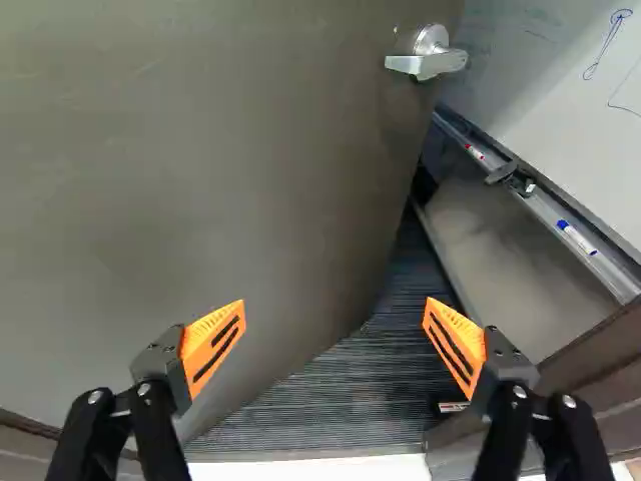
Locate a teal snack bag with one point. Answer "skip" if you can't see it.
skip
Give a pixel on a door, and its distance along the optical axis in mm. Answer "skip" if you can't see it.
[200, 179], 338 mm
